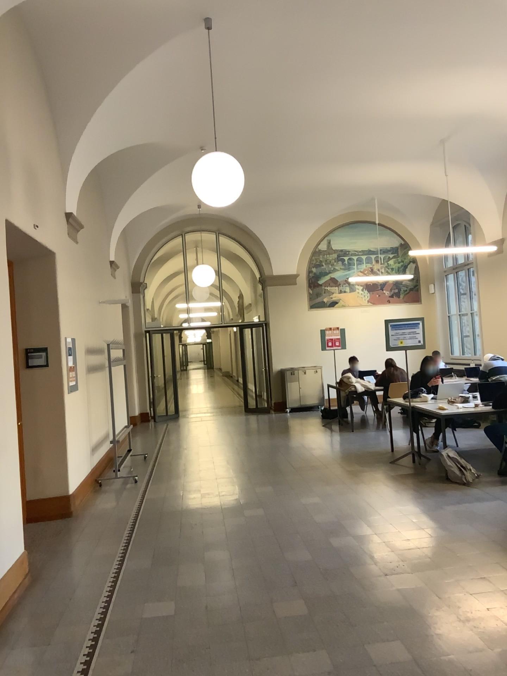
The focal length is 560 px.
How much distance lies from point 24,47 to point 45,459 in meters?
3.61

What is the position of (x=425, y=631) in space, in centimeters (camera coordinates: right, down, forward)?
(92, 161, 301)

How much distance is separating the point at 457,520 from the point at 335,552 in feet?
3.99

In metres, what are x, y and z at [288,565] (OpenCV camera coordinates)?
(0.25, 1.66, 3.98)

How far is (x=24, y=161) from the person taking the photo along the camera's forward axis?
459 centimetres

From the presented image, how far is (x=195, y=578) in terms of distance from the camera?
3.86 metres

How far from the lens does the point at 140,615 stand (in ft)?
11.1

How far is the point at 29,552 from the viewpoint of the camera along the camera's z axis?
176 inches

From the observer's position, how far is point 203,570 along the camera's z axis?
399 cm

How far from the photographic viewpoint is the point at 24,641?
10.4ft

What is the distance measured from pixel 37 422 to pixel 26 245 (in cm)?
153

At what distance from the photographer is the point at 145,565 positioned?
4.13 metres

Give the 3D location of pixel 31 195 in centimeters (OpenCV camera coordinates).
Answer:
(-186, -114, 475)

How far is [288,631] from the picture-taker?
3094 mm

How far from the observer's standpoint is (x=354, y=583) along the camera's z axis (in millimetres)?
3611
